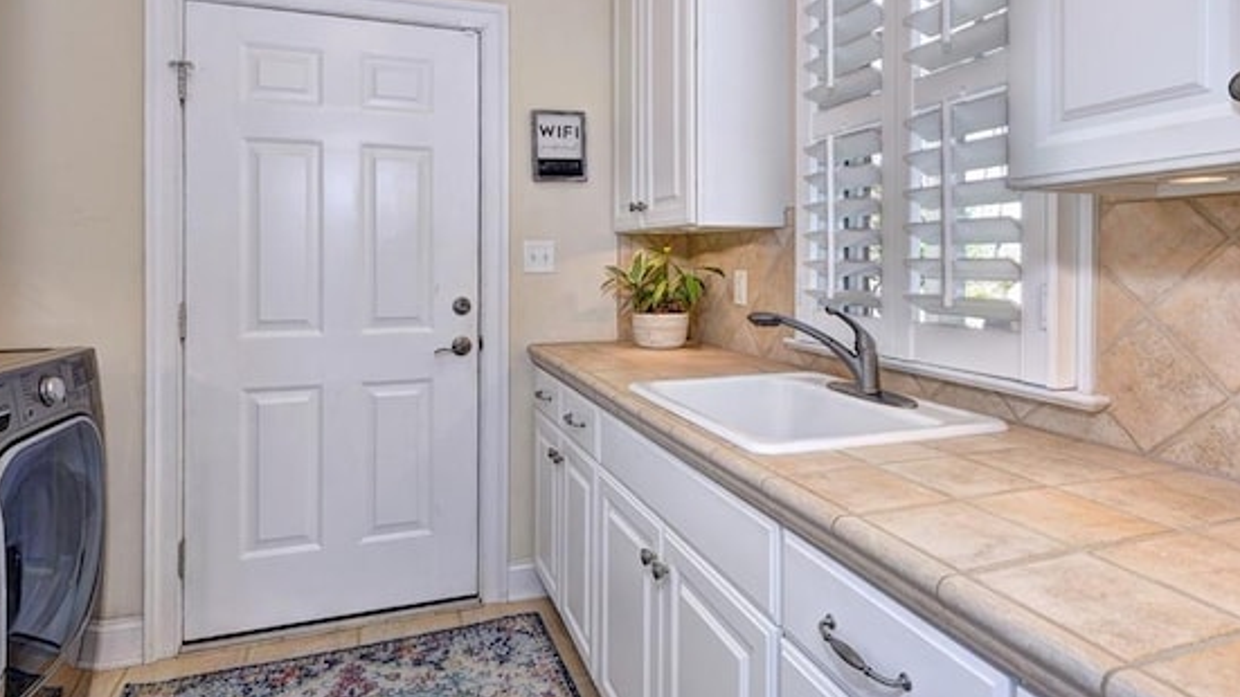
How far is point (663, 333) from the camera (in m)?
2.352
